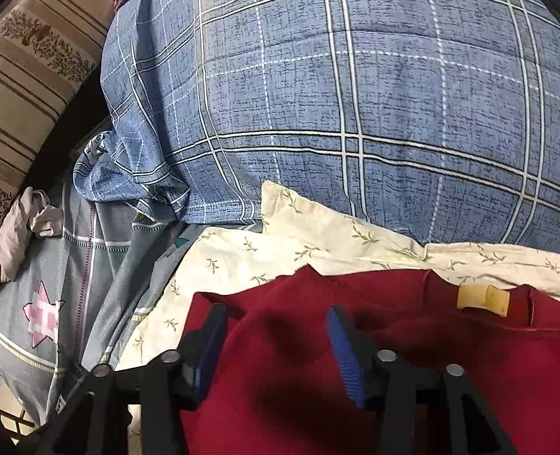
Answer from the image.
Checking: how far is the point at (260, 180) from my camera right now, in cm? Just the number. 25.2
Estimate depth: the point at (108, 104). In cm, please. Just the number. 32.5
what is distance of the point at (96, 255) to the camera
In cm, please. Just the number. 27.2
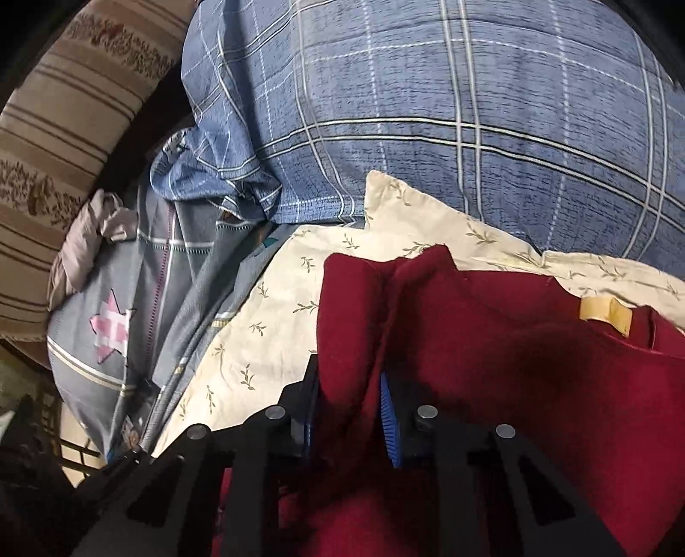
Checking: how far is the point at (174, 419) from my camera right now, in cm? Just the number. 19.7
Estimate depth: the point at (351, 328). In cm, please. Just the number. 10.6
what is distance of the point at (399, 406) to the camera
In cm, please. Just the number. 7.9
